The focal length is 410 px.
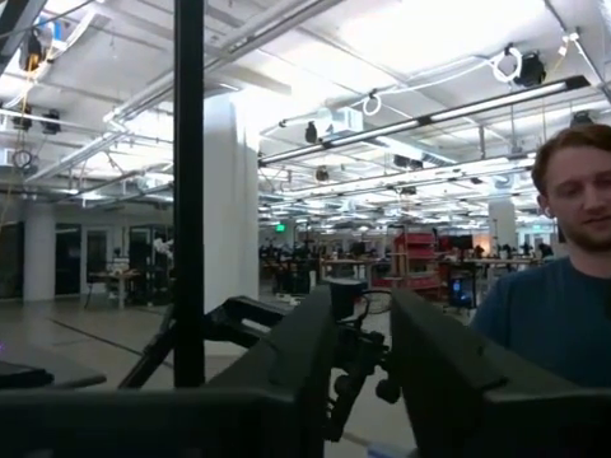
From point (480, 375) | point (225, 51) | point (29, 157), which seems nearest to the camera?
point (480, 375)

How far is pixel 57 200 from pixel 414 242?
412.5cm

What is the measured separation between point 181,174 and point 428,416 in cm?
60.5

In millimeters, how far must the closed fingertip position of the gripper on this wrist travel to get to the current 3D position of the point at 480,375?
49

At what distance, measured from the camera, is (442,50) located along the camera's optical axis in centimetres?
345.8

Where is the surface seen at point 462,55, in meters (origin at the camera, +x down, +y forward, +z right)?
(-1.499, 3.498, 1.360)

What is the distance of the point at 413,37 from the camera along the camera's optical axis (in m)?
3.320

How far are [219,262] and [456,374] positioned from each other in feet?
12.823

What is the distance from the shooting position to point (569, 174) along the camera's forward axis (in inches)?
24.41

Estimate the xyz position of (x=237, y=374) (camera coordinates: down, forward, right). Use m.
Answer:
(0.022, 0.063, -0.010)

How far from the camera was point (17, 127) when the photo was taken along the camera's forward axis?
4548 mm

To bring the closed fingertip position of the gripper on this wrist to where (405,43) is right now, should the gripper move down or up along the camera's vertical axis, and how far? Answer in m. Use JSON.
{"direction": "up", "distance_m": 1.567}

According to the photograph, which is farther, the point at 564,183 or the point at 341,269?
the point at 341,269

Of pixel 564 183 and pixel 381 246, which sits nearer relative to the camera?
pixel 564 183

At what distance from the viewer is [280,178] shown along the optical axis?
17.190 ft

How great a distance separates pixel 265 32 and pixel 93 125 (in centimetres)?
275.0

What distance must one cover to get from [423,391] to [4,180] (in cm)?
560.4

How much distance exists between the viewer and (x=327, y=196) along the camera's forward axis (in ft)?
17.129

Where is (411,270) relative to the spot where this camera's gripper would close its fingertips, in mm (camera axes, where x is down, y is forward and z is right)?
(472, 4733, 1251)

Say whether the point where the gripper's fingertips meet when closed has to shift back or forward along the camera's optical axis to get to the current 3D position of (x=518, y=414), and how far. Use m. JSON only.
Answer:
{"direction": "back", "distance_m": 0.060}

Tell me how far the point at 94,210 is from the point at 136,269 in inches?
32.38

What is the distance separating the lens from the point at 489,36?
3.243 metres

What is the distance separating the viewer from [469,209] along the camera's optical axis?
5.162m

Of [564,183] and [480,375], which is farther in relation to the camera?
[564,183]

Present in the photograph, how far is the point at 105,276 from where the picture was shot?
15.752ft

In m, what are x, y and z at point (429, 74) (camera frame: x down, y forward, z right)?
(-1.445, 3.808, 1.164)

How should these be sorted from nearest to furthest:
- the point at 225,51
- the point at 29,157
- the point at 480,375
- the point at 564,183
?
the point at 480,375
the point at 564,183
the point at 225,51
the point at 29,157
